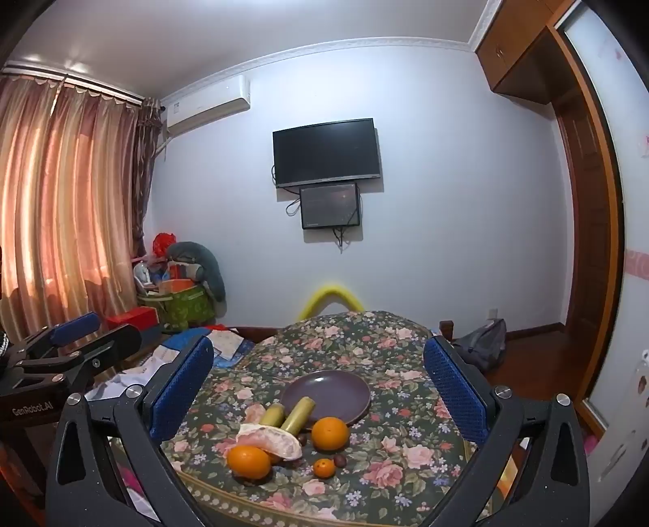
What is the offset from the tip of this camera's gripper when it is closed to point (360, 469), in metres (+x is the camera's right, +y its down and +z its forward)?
(0.066, 0.273, 0.163)

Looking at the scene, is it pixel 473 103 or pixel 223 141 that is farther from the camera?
pixel 223 141

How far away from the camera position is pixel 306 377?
567 millimetres

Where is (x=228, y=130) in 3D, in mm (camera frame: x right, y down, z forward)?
(-722, -1134, 1743)

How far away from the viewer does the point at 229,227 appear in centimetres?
186.1

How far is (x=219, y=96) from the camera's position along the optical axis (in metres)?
1.566

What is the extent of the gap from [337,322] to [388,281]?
2.899 ft

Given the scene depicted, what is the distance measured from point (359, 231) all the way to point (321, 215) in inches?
10.93

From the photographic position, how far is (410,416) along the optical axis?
16.35 inches

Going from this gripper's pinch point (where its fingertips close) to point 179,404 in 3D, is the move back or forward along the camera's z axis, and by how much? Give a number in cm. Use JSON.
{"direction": "back", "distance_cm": 5.1}

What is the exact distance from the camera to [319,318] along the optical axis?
1012 millimetres

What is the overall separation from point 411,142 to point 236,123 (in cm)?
135.8

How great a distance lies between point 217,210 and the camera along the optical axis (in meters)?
1.861

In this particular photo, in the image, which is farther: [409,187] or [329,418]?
[409,187]

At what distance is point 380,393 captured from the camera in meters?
0.498

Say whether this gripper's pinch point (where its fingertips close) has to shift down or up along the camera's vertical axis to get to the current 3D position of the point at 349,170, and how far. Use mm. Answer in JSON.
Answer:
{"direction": "up", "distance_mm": 680}

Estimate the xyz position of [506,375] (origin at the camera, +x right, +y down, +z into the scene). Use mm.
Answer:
(1224, 692, 1175)

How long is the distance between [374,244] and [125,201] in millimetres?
2062

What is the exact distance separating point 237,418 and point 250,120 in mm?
1980

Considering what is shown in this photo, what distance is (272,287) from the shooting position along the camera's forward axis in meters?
1.864

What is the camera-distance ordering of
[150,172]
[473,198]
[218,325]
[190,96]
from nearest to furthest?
[218,325] → [473,198] → [190,96] → [150,172]

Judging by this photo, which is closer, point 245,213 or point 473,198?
point 473,198

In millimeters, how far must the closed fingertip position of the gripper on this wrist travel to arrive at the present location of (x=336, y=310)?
1675

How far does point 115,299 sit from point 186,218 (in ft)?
3.021

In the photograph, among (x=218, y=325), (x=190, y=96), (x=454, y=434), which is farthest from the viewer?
(x=190, y=96)

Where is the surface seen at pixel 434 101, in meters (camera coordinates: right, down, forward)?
(0.858, -1.224, 1.394)

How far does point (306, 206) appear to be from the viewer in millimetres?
1640
